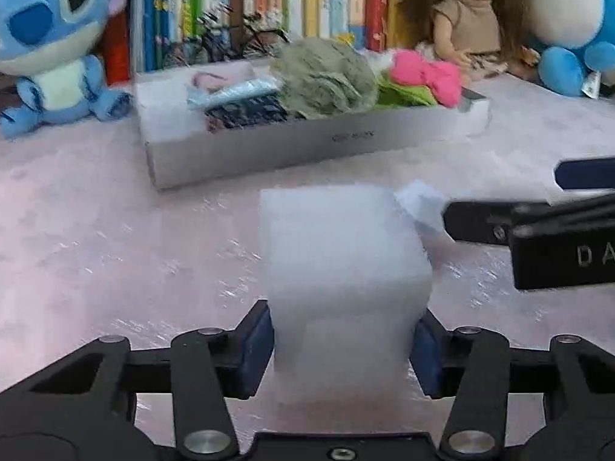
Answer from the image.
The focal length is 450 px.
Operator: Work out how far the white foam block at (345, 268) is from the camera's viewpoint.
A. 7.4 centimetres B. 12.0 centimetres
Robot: B. 12.0 centimetres
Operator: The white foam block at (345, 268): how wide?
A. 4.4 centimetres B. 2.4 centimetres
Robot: A. 4.4 centimetres
